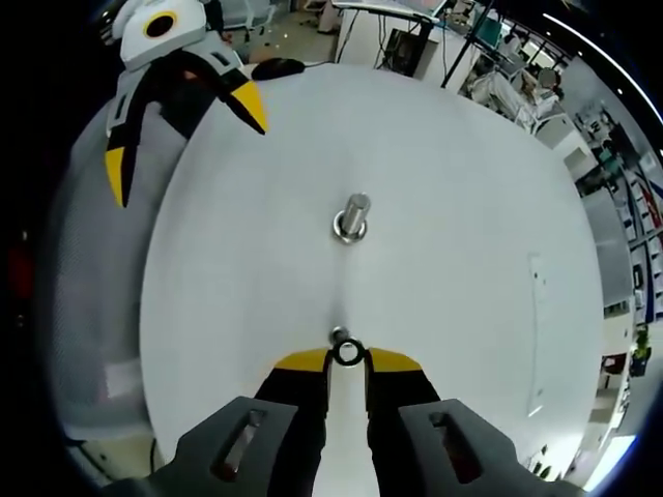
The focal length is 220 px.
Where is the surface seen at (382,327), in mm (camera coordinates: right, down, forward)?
(44, 76, 213)

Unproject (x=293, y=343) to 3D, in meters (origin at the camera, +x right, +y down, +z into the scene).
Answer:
(-0.045, 0.087, 0.198)

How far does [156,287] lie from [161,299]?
0.65 inches

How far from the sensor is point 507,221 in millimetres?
287

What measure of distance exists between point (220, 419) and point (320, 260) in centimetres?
18.7

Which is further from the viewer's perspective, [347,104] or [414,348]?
[347,104]

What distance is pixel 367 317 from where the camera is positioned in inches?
8.45

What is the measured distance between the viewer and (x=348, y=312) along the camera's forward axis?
0.701 feet

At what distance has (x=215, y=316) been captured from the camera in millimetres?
193

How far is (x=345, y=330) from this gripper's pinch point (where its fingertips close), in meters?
0.082

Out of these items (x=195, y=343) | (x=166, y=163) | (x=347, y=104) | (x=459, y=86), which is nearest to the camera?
(x=195, y=343)

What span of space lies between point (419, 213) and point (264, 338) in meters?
0.227

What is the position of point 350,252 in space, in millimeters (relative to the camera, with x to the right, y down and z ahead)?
(11, -1, 233)

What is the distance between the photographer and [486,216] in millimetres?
279

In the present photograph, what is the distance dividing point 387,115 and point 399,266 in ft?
0.860

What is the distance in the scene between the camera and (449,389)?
19.9 centimetres

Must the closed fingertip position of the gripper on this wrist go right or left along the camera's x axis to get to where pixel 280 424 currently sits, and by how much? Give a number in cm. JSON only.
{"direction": "left", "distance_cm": 2.1}

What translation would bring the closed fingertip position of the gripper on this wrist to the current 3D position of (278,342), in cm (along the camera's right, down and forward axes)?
(-6.4, 2.4, 7.0)

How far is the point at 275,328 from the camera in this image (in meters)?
0.199

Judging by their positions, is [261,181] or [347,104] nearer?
[261,181]

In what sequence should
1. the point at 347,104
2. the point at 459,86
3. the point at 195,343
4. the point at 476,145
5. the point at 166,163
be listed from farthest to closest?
the point at 459,86 > the point at 476,145 > the point at 347,104 > the point at 166,163 > the point at 195,343

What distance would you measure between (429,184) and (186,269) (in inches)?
12.77

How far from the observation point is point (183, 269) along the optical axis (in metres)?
0.201

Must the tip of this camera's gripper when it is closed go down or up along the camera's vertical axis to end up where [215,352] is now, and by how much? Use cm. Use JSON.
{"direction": "down", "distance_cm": 3.9}

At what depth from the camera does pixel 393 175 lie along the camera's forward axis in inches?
10.71

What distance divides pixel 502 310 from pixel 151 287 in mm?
456

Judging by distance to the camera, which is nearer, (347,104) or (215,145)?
(215,145)
